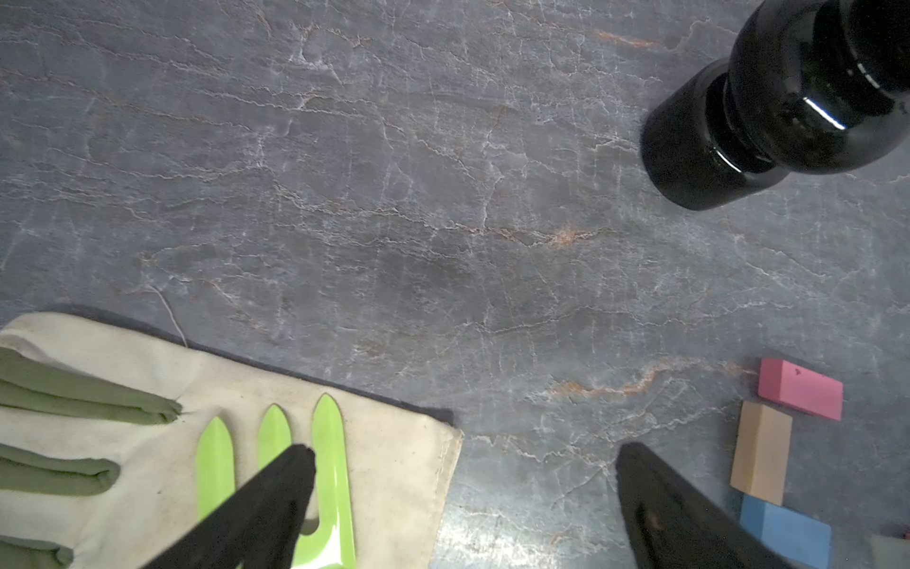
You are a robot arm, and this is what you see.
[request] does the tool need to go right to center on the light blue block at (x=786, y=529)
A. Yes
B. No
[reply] A. Yes
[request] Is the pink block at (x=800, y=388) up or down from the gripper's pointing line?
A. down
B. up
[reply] A. down
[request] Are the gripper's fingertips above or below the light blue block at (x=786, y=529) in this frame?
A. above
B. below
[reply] A. above
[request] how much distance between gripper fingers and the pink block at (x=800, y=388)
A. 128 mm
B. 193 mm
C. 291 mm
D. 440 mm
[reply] C. 291 mm
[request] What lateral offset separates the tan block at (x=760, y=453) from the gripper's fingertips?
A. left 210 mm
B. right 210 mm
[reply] B. right 210 mm
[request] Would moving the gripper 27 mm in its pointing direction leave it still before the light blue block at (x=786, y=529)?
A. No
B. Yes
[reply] B. Yes
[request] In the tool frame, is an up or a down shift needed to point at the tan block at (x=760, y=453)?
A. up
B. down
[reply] B. down
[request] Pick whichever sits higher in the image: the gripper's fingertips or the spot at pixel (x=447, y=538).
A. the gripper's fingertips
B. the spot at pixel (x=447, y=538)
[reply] A. the gripper's fingertips
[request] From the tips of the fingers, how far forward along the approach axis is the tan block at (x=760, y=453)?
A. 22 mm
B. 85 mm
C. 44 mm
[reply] B. 85 mm
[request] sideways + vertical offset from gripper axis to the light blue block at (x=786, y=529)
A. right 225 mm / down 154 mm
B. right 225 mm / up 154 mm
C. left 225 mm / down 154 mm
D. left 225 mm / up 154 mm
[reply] A. right 225 mm / down 154 mm
